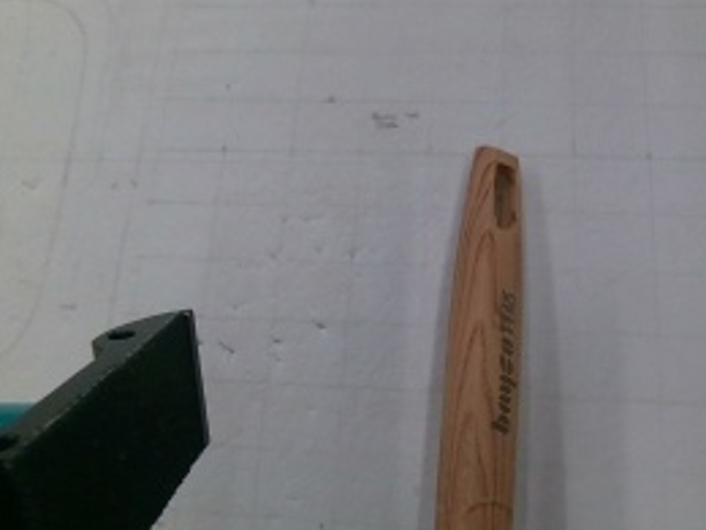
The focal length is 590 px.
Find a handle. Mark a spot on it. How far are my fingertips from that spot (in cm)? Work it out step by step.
Where the fingertips would meet: at (477, 339), depth ≈ 11.4 cm
Handle: at (481, 371), depth ≈ 15.7 cm
Ahead = object depth - fingertip depth = 15.7 - 11.4 = 4.3 cm
Right of the fingertips ≈ 0.5 cm
Down from the fingertips ≈ 1.1 cm
Total distance = sqrt(ahead^2 + right^2 + down^2) = sqrt(4.3^2 + 0.5^2 + 1.1^2) = 4.5 cm
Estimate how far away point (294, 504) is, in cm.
17.4
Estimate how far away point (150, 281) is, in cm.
19.3
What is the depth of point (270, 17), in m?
0.215
